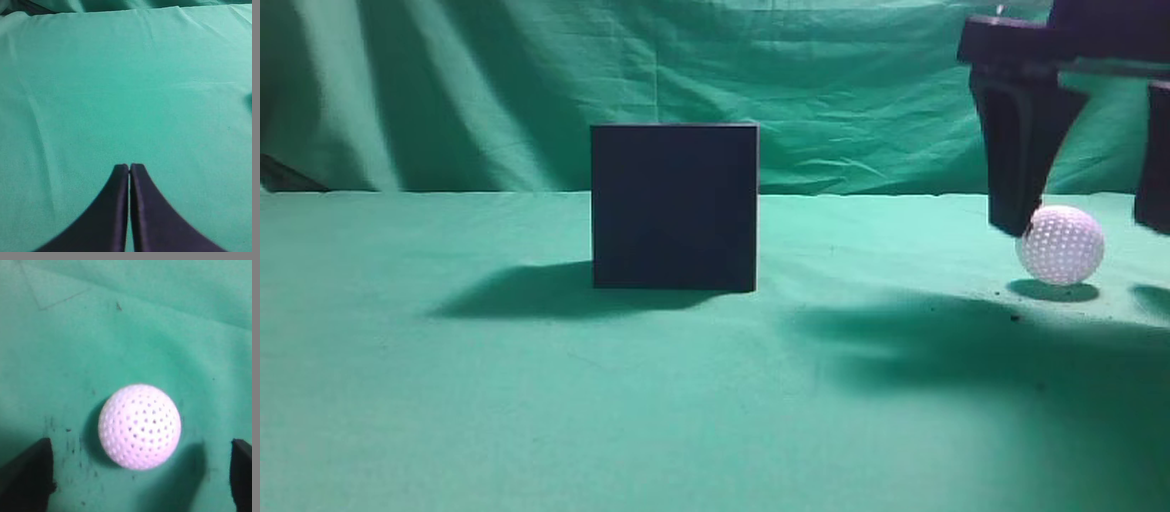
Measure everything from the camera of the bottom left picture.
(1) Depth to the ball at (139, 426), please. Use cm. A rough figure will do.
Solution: Approx. 12 centimetres
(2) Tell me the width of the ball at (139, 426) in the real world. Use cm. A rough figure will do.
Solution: Approx. 4 centimetres
